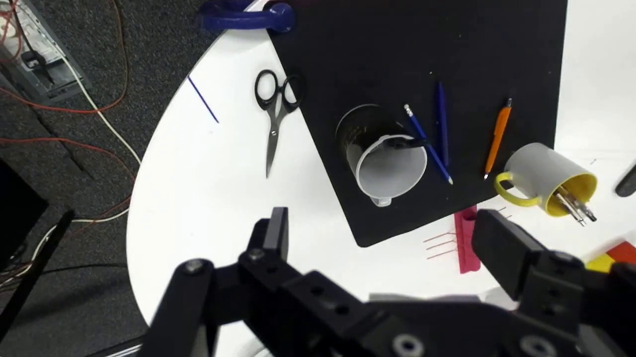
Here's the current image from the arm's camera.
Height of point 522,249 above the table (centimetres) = 34.7
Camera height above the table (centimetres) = 41.8
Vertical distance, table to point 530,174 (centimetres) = 4.1
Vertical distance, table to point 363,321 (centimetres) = 37.3
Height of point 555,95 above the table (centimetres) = 0.0
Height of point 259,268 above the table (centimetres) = 34.2
